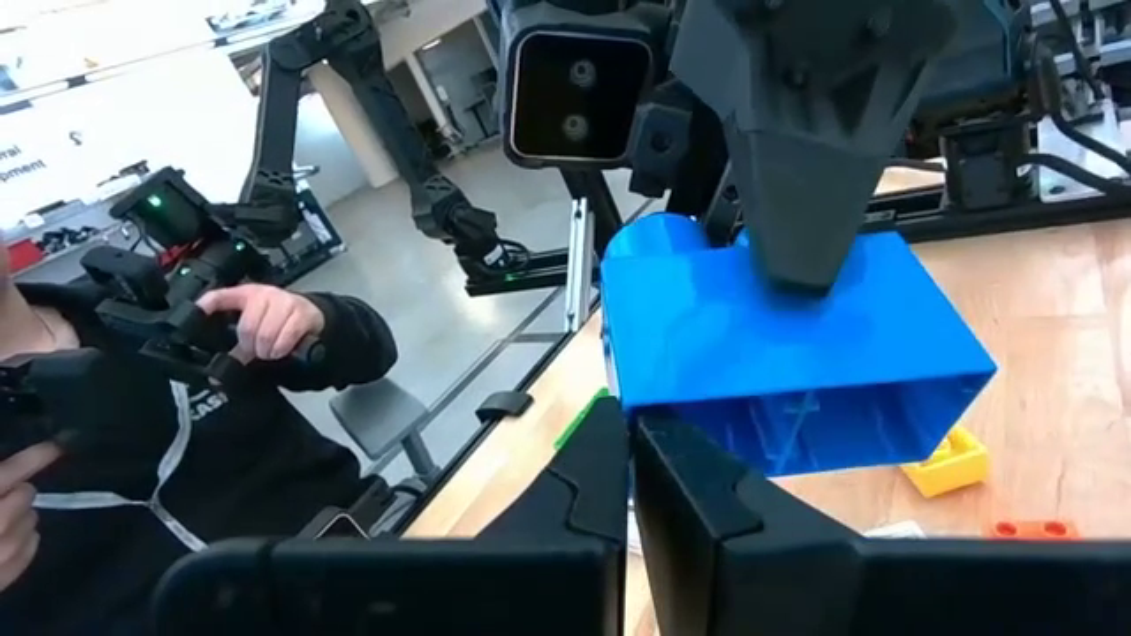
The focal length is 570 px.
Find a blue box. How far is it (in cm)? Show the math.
Pixel: (831, 382)
Edge pixels: (604, 335), (993, 369)
Apparent size = √((993 − 604)² + (369 − 335)²) = 390 px
Actual size ≈ 6.7 cm
Depth = focal length × actual size ÷ apparent size = 570 × 6.7 ÷ 390 = 9.8 cm
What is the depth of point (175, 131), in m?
4.07
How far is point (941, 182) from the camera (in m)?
0.51
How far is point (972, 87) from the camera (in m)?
0.40
